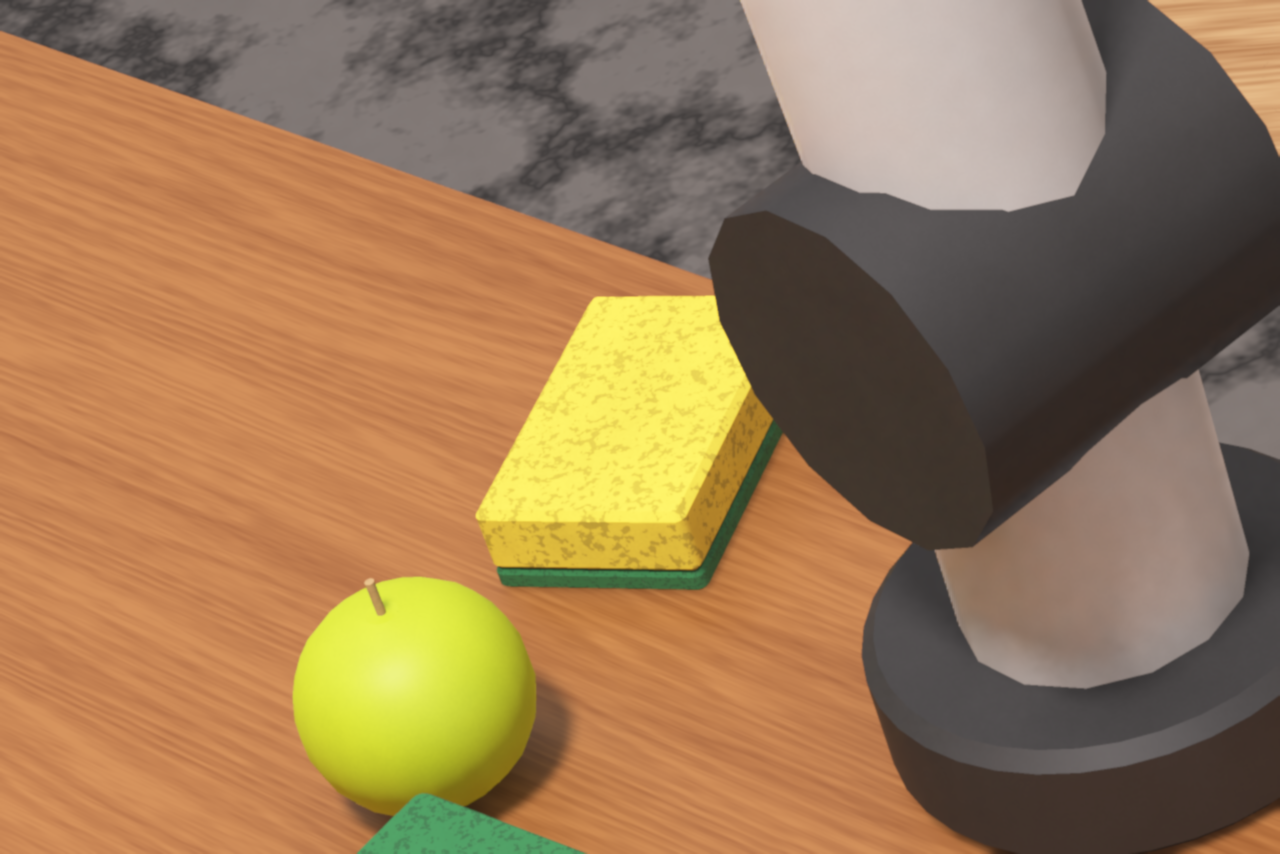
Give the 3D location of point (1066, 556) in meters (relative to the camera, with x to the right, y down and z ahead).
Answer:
(0.099, 0.030, 1.312)

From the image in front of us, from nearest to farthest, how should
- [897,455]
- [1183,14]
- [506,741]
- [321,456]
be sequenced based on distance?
[897,455]
[506,741]
[321,456]
[1183,14]

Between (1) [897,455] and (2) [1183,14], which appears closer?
(1) [897,455]

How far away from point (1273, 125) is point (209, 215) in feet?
2.493

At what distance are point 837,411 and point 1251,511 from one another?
127 millimetres

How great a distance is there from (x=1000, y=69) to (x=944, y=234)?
0.128ft

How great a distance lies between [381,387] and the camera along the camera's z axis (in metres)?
1.576

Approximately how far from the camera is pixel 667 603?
1.464 m

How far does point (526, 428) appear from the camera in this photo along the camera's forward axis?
1.496m

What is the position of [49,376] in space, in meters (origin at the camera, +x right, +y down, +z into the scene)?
(-0.169, -0.014, 1.626)

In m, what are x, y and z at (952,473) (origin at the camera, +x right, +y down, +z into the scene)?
(0.070, 0.010, 1.272)

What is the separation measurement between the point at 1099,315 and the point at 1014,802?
13.3cm

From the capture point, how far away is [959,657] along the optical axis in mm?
1358

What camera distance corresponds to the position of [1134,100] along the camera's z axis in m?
1.275

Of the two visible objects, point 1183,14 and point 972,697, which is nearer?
point 972,697

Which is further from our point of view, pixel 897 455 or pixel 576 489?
pixel 576 489

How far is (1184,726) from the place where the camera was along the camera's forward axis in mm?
1317

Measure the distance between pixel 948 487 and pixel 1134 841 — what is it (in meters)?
0.110

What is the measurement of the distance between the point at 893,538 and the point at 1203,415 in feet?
0.499

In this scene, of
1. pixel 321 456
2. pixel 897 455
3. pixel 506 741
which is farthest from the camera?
pixel 321 456

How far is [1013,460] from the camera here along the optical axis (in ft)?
4.142

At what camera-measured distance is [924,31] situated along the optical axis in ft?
4.045

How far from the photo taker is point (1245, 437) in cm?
292.1
